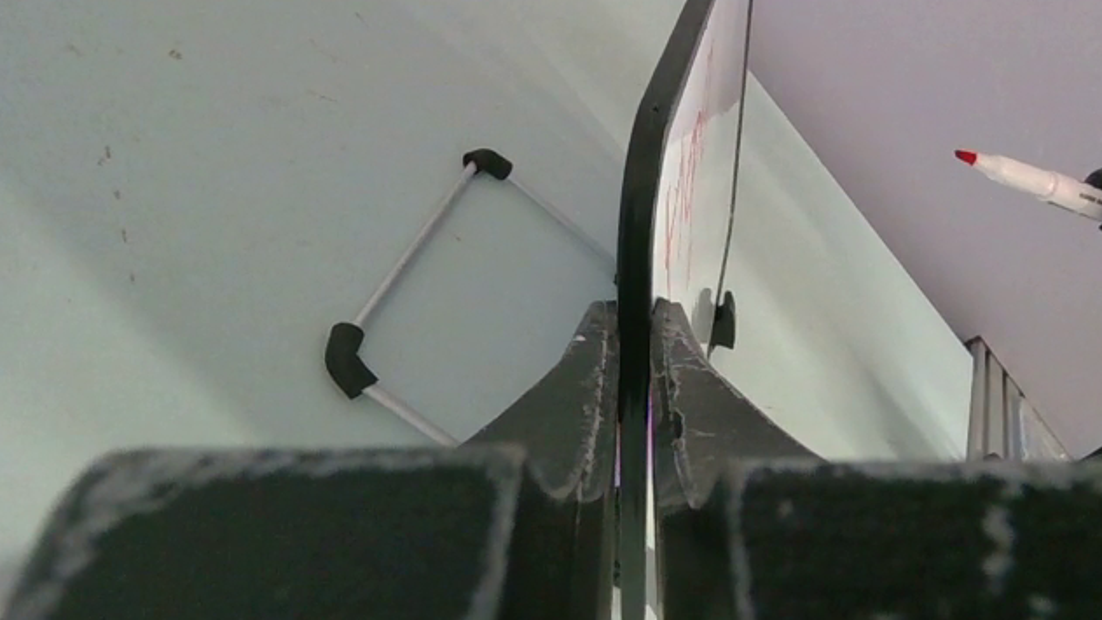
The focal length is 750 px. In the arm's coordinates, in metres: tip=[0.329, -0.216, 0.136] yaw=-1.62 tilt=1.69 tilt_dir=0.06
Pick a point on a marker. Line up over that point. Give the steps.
Marker: pixel (1052, 186)
Going straight down, the gripper lands at: (323, 562)
Offset right in the image: about 0.133 m
Offset up in the image: about 0.102 m
Image right, in the arm's axes = (cos(yaw), sin(yaw)) = (cos(-1.62), sin(-1.62)) = (-0.049, -0.999)
Image up, in the arm's axes = (-sin(yaw), cos(yaw)) = (0.999, -0.049)
Move = offset right * image right + offset up * image up = 0.133 * (-0.049, -0.999) + 0.102 * (0.999, -0.049) = (0.095, -0.138) m
Goal = tip + move = (0.329, -0.216) + (0.095, -0.138) = (0.424, -0.354) m
Distance to move = sqrt(0.095^2 + (-0.138)^2) = 0.168 m
Lined up before moving (within 0.02 m)? 0.168 >= 0.02, so no
